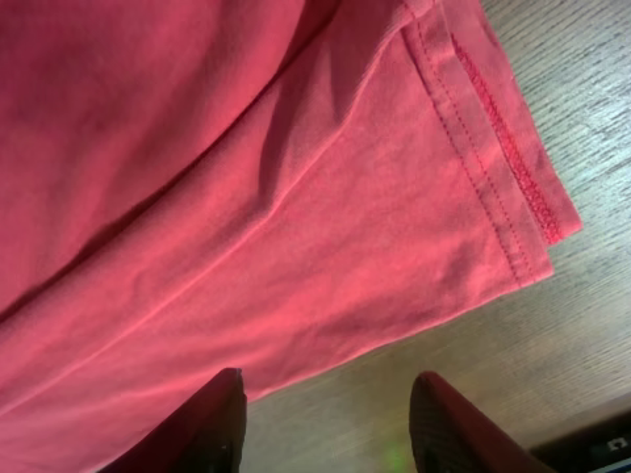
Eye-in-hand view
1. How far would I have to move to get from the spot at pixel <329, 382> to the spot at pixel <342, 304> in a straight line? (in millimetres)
57 millimetres.
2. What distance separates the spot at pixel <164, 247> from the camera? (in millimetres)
193 millimetres.
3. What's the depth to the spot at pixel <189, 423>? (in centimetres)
6.8 centimetres.
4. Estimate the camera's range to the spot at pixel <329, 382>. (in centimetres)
23.7 centimetres.
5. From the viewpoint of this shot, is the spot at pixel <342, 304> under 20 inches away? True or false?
True.
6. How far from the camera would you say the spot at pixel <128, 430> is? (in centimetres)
26.4 centimetres.
